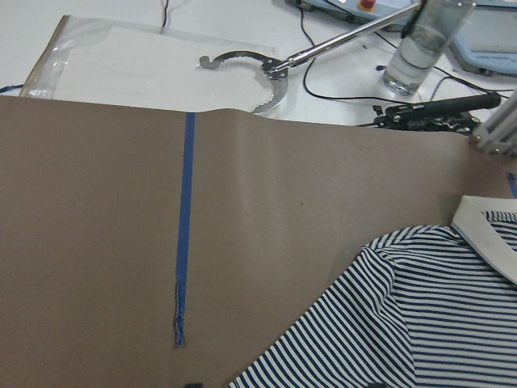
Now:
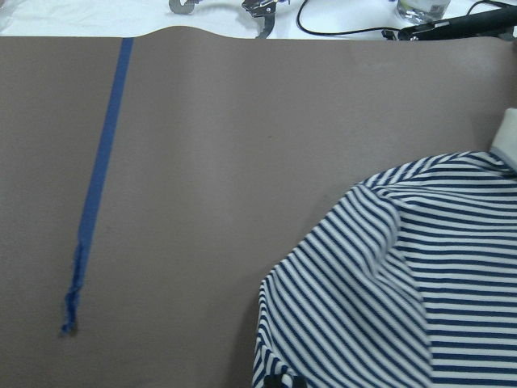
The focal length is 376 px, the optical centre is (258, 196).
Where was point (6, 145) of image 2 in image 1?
[111, 199]
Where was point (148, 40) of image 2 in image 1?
[206, 116]
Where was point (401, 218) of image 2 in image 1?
[395, 274]
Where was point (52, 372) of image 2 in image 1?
[171, 373]
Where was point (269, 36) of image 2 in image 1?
[282, 100]
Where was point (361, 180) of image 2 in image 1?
[367, 243]
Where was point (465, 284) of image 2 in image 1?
[432, 319]
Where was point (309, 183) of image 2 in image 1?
[332, 242]
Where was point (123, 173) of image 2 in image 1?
[202, 227]
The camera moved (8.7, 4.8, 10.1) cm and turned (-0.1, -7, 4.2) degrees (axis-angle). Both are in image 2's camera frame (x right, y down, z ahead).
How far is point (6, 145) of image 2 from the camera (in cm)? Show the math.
In image 1: (111, 199)
Lens distortion: small
Corrected for the turn = (111, 199) rotated by (0.1, 7, -4.2) degrees = (162, 207)
Shift in x = 162 - 6 = 156 px
Pixels from centre = 162 - 258 = -96 px
Depth = (focal length * move right - pixels from centre * move ahead) / shift = (376 * 8.7 - (-96) * 10.1) / 156 = (3271.2 - (-969.6)) / 156 = 4240.8 / 156 = 27.2 cm
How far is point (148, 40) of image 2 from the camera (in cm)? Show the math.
In image 1: (206, 116)
Lens distortion: small
Corrected for the turn = (206, 116) rotated by (0.1, 7, -4.2) degrees = (247, 118)
Shift in x = 247 - 148 = 99 px
Pixels from centre = 247 - 258 = -11 px
Depth = (focal length * move right - pixels from centre * move ahead) / shift = (376 * 8.7 - (-11) * 10.1) / 99 = (3271.2 - (-111.1)) / 99 = 3382.3 / 99 = 34.2 cm
